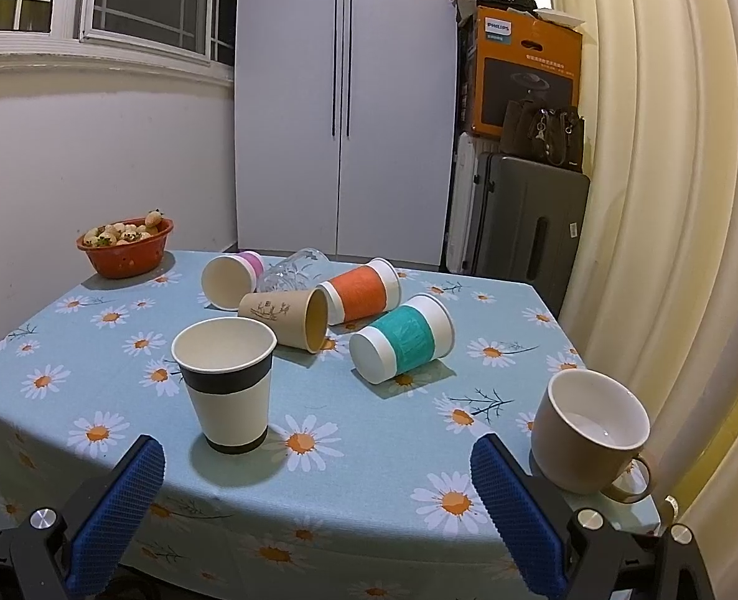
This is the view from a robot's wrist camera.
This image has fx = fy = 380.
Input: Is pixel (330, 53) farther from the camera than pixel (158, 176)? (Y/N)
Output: Y.
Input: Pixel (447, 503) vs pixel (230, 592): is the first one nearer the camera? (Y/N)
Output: Y.
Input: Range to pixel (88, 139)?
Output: 75.0 centimeters.
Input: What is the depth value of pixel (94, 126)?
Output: 76.0 centimeters.
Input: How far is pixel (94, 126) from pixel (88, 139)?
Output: 4.5 centimeters.
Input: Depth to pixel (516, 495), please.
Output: 8.2 centimeters.
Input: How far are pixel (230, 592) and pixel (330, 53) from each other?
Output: 182.6 centimeters.
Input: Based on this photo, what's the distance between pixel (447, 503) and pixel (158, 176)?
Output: 131.9 centimeters.
